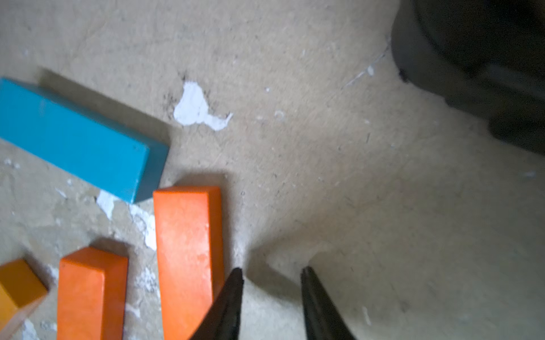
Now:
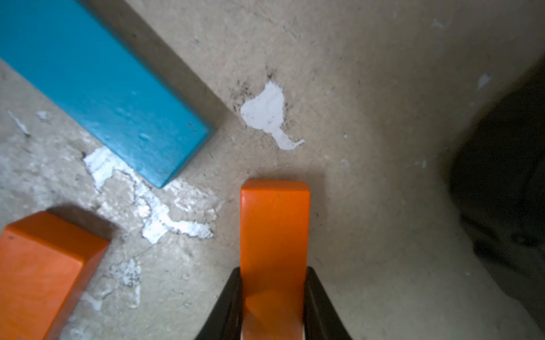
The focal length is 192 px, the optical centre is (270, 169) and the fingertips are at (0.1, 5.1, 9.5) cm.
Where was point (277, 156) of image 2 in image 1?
[216, 138]
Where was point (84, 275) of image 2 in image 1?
[116, 287]
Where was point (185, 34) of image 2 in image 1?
[121, 85]
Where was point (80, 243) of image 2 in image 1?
[105, 261]
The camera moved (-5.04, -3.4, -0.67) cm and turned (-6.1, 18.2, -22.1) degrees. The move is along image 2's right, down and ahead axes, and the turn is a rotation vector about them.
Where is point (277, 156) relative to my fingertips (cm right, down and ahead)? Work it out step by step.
In image 1: (216, 138)
Lens distortion: small
With the camera's turn undone = (216, 138) rotated by (6.1, -18.2, 22.1) degrees = (164, 76)
Parallax in x = 164 - 277 = -113 px
Pixels from centre = 164 - 270 = -106 px
Depth = (focal length × move right - pixels from centre × move ahead) / parallax = (192 × (-5.04) - (-106) × (-0.67)) / (-113) = (-967.68 - 71.02) / (-113) = -1038.7 / (-113) = 9.2 cm
Right of the camera = (x - centre x) × depth / focal length = (277 - 270) × 9.2 / 192 = 0.3 cm
Down from the camera = (y - centre y) × depth / focal length = (156 - 169) × 9.2 / 192 = -0.6 cm
Offset = (right, down, depth) - fingertips = (0.3, -0.6, 9.2) - (0.1, 5.1, 9.5) = (0.2, -5.7, -0.3) cm
Between the fingers? no
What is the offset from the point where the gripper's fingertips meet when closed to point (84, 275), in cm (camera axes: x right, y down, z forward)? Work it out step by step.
In image 1: (116, 287)
Lens distortion: small
With the camera's turn undone = (116, 287) rotated by (6.1, -18.2, 22.1) degrees = (-61, 202)
Parallax in x = -61 - 84 = -145 px
Pixels from centre = -61 - 270 = -331 px
Depth = (focal length × move right - pixels from centre × move ahead) / parallax = (192 × (-5.04) - (-331) × (-0.67)) / (-145) = (-967.68 - 221.77) / (-145) = -1189.45 / (-145) = 8.2 cm
Right of the camera ≈ -8.0 cm
Down from the camera ≈ 4.3 cm
Offset = (right, down, depth) - fingertips = (-8.0, 4.3, 8.2) - (0.1, 5.1, 9.5) = (-8.1, -0.8, -1.3) cm
Between the fingers? no
